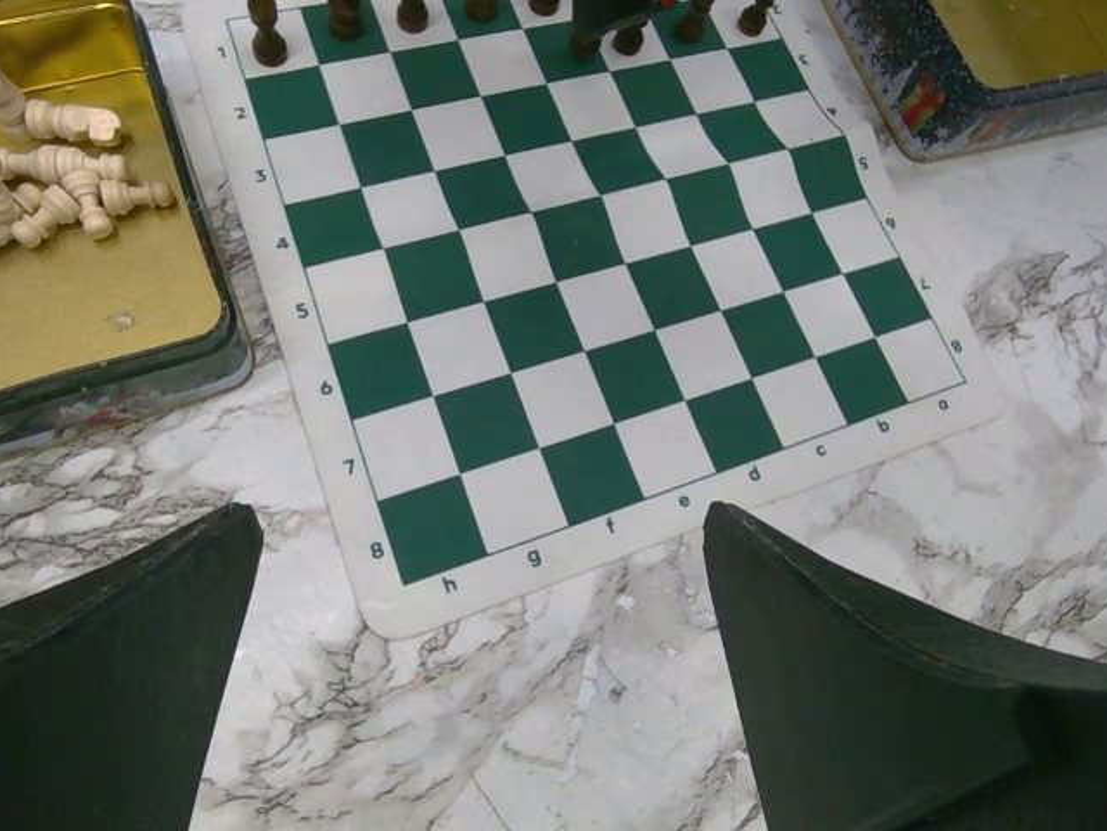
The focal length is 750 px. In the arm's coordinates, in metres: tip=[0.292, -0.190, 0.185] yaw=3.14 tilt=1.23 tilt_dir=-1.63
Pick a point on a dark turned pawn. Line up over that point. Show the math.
Dark turned pawn: pixel (272, 51)
Going straight down, the gripper lands at: (434, 613)
Offset right in the picture ≈ -0.088 m
Offset up in the picture ≈ 0.267 m
Picture right, in the arm's axes = (cos(yaw), sin(yaw)) = (cos(3.14), sin(3.14)) = (-1.000, 0.002)
Picture up, in the arm's axes = (-sin(yaw), cos(yaw)) = (-0.002, -1.000)
Move = offset right × picture right + offset up × picture up = -0.088 × (-1.000, 0.002) + 0.267 × (-0.002, -1.000) = (0.087, -0.267) m
Goal = tip + move = (0.292, -0.190) + (0.087, -0.267) = (0.379, -0.457) m
Distance to move = √(0.087² + (-0.267)²) = 0.281 m
Lined up already (within 0.02 m)? 0.281 ≥ 0.02, so no
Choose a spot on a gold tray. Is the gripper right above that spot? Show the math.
Gold tray: pixel (73, 303)
Going straight down, the gripper lands at: (434, 613)
Offset right in the picture ≈ -0.158 m
Offset up in the picture ≈ 0.127 m
Picture right, in the arm's axes = (cos(yaw), sin(yaw)) = (cos(3.14), sin(3.14)) = (-1.000, 0.002)
Picture up, in the arm's axes = (-sin(yaw), cos(yaw)) = (-0.002, -1.000)
Move = offset right × picture right + offset up × picture up = -0.158 × (-1.000, 0.002) + 0.127 × (-0.002, -1.000) = (0.158, -0.127) m
Goal = tip + move = (0.292, -0.190) + (0.158, -0.127) = (0.450, -0.317) m
Distance to move = √(0.158² + (-0.127)²) = 0.203 m
Lined up (within 0.02 m)? 0.203 ≥ 0.02, so no
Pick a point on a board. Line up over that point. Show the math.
Board: pixel (623, 328)
Going straight down, the gripper lands at: (434, 613)
Offset right in the picture ≈ 0.086 m
Offset up in the picture ≈ 0.132 m
Picture right, in the arm's axes = (cos(yaw), sin(yaw)) = (cos(3.14), sin(3.14)) = (-1.000, 0.002)
Picture up, in the arm's axes = (-sin(yaw), cos(yaw)) = (-0.002, -1.000)
Move = offset right × picture right + offset up × picture up = 0.086 × (-1.000, 0.002) + 0.132 × (-0.002, -1.000) = (-0.086, -0.132) m
Goal = tip + move = (0.292, -0.190) + (-0.086, -0.132) = (0.206, -0.322) m
Distance to move = √((-0.086)² + (-0.132)²) = 0.158 m
Lined up already (within 0.02 m)? 0.158 ≥ 0.02, so no
